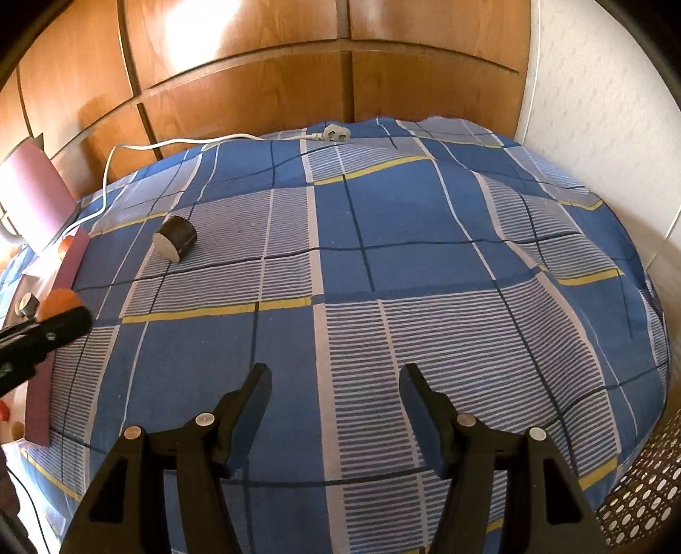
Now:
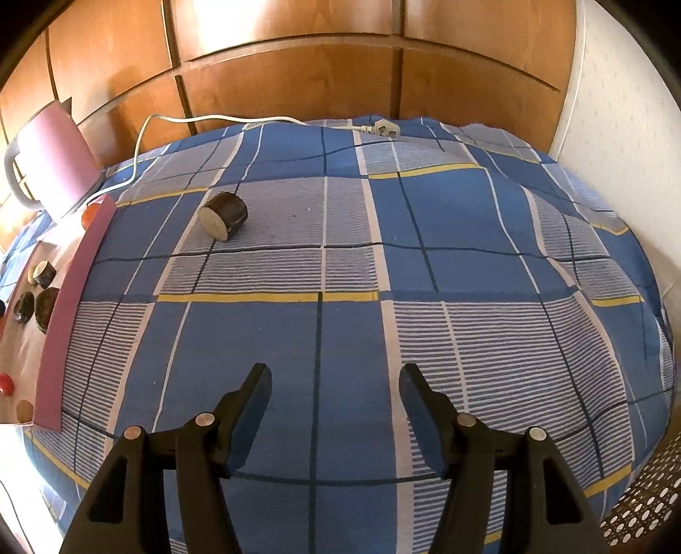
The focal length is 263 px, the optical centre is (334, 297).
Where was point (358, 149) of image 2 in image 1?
[304, 158]
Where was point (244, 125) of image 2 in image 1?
[202, 146]
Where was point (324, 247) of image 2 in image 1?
[264, 259]
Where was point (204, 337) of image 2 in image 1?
[158, 352]
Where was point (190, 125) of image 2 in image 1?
[155, 150]
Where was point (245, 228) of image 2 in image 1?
[195, 248]
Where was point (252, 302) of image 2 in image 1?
[197, 317]
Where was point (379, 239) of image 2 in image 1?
[317, 244]
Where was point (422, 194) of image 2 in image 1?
[367, 193]
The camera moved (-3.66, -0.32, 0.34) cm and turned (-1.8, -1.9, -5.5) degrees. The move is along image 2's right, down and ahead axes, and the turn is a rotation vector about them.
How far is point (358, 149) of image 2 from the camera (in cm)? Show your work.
Match in image 1: (304, 158)
Lens distortion: too large to triangulate
Depth ~ 26.0 cm
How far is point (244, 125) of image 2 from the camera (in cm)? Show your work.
Match in image 1: (202, 146)
Lens distortion: too large to triangulate
Depth ~ 34.2 cm
